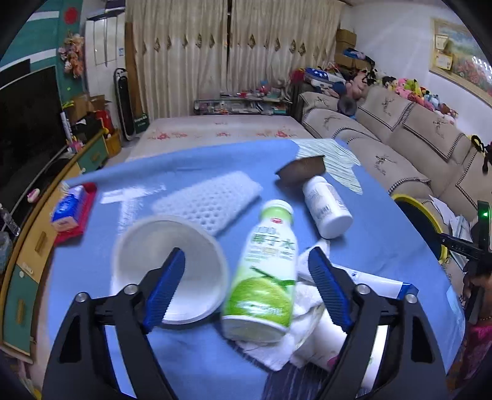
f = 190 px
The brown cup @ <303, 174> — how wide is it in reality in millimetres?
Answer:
36 mm
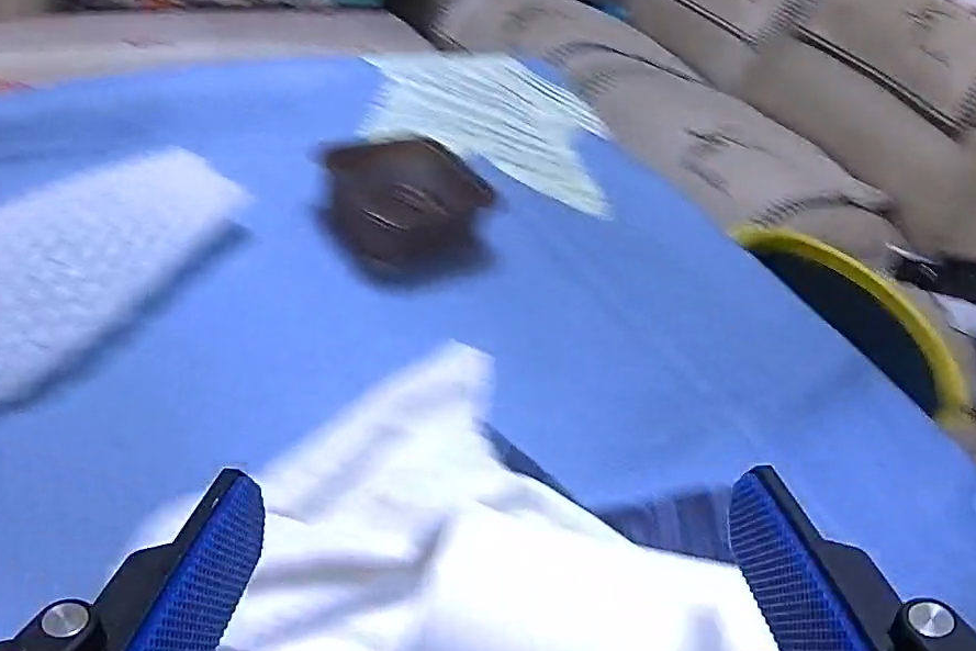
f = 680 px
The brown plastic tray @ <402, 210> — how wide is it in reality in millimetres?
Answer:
79 mm
